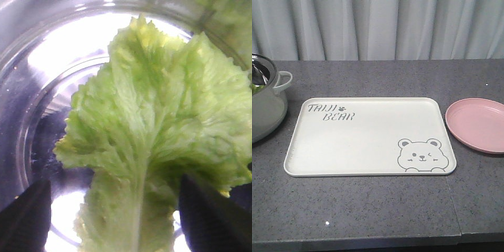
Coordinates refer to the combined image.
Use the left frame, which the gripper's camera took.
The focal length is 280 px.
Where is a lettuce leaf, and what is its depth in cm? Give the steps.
Pixel: (165, 125)
Edges: (78, 222), (228, 58)
Apparent size = √((228 − 78)² + (222 − 58)²) = 222 px
Real size ≈ 10.7 cm
Depth = focal length × real size ÷ apparent size = 280 × 10.7 ÷ 222 = 13.5 cm
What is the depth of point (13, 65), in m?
0.19
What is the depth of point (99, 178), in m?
0.14
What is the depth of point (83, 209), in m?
0.14
